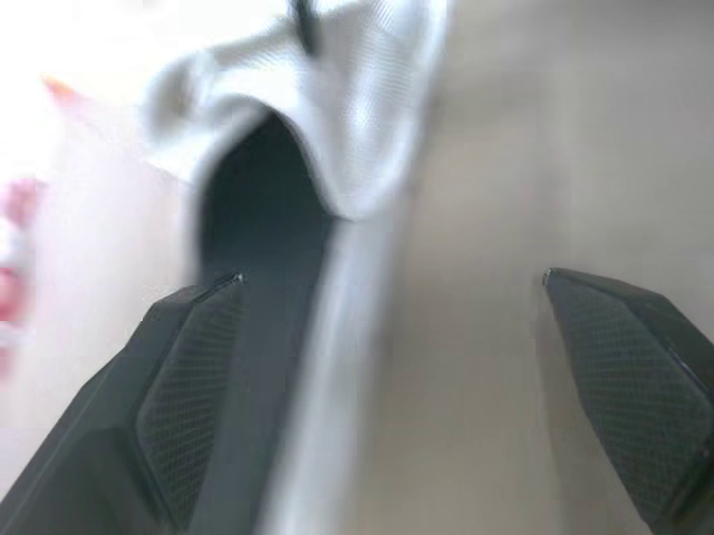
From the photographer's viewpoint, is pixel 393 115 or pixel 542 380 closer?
pixel 542 380

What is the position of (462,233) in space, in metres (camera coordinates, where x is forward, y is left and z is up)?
(0.125, -0.029, 0.009)

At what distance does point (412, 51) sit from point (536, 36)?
39mm

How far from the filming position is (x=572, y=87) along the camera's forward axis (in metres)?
0.121

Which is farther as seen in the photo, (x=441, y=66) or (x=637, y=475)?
(x=441, y=66)

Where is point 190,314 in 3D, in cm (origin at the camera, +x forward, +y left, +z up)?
(7.0, 2.7, -0.8)

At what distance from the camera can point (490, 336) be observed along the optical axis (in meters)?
0.108

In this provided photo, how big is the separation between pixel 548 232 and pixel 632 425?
0.052 m

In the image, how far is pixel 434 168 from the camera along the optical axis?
13.9cm

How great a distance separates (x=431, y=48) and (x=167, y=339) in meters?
0.136

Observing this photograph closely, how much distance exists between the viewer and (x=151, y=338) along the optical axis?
2.58 inches

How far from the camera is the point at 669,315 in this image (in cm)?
6.8

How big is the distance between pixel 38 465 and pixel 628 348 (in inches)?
3.33

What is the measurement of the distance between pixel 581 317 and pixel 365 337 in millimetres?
63

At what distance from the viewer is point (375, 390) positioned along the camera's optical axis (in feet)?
0.400

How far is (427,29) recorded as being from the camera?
0.506 feet

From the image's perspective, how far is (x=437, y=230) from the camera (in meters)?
0.130

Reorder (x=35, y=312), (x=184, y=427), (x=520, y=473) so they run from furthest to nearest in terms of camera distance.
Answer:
(x=35, y=312)
(x=520, y=473)
(x=184, y=427)

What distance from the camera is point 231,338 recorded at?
0.091 m

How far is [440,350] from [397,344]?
0.53 inches

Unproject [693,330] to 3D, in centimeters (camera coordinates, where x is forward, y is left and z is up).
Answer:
(6.5, -5.0, -1.0)

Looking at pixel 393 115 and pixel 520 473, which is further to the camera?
pixel 393 115

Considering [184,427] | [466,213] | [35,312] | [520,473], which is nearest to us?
[184,427]
